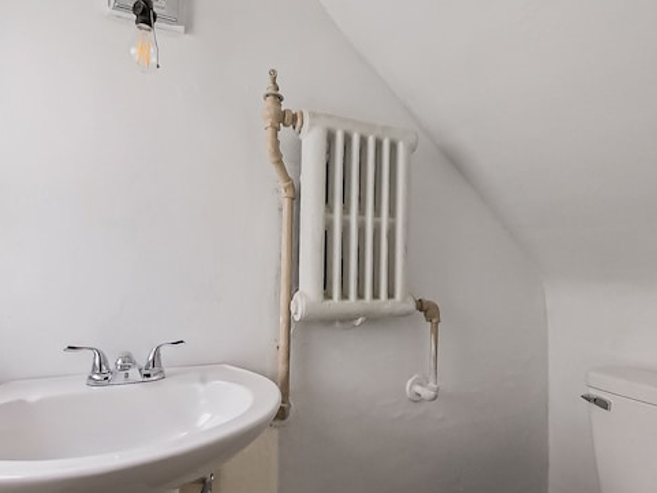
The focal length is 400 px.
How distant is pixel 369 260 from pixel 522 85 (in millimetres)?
575

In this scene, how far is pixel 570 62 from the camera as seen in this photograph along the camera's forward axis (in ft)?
2.99

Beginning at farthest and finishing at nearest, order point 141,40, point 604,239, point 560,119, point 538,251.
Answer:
point 538,251, point 604,239, point 560,119, point 141,40

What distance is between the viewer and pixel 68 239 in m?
0.90

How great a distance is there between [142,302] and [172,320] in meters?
0.08

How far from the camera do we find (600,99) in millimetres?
927

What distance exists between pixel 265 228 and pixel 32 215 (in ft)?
1.68

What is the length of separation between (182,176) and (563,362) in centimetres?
144

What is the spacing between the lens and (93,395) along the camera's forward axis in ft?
2.55

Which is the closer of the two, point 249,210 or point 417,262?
point 249,210

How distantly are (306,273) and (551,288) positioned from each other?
1030 mm

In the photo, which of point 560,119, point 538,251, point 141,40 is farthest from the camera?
point 538,251

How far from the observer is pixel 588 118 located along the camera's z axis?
98cm

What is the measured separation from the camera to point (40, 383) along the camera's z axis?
2.64ft

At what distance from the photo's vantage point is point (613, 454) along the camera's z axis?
107 cm

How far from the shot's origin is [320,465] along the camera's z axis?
1.09m

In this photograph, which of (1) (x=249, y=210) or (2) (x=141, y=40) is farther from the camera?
(1) (x=249, y=210)

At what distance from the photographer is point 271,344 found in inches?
41.8

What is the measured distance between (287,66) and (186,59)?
266 mm

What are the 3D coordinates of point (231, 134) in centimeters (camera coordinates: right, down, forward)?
(-25, -29, 106)

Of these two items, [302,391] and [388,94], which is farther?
[388,94]

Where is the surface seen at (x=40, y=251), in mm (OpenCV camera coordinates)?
(-620, 14, 874)

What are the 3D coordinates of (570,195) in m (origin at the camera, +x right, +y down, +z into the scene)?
(0.71, -0.14, 1.18)
